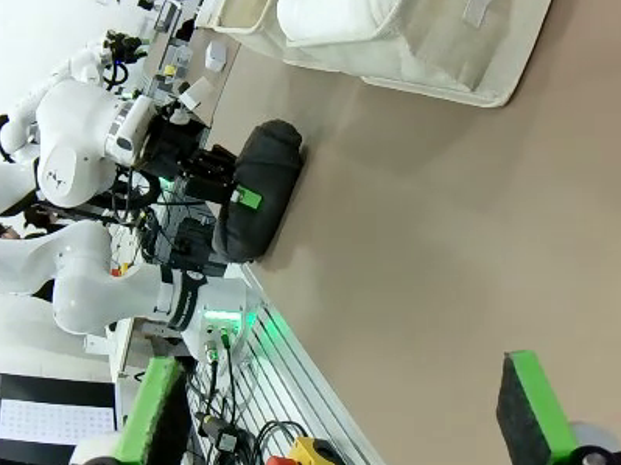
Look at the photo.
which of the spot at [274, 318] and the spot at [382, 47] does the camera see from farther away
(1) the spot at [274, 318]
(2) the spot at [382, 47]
1
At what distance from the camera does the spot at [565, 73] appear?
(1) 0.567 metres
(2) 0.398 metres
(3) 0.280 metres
2
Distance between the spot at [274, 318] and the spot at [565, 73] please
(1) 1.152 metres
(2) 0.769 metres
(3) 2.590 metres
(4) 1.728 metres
2
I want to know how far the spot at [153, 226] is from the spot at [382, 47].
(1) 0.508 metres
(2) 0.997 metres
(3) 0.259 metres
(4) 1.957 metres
4
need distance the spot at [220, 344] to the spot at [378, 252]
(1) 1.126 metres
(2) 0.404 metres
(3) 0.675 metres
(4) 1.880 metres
3
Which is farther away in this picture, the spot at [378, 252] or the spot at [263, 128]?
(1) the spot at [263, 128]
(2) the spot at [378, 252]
1
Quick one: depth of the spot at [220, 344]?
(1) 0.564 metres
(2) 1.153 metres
2
